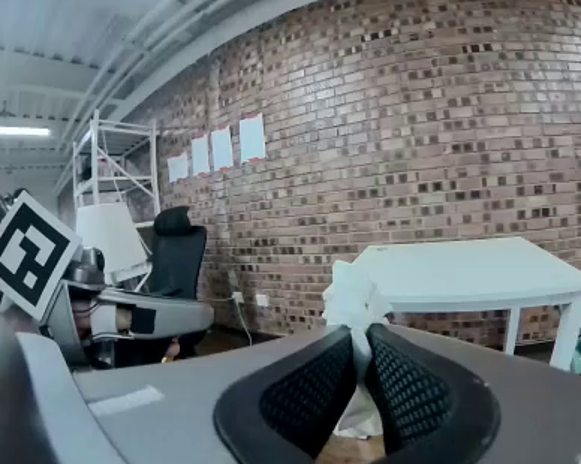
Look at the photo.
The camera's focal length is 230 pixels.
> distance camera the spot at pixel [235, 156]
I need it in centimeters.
159.1 cm
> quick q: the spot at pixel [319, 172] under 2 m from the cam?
Yes
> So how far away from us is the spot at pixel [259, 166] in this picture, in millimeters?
1491 mm
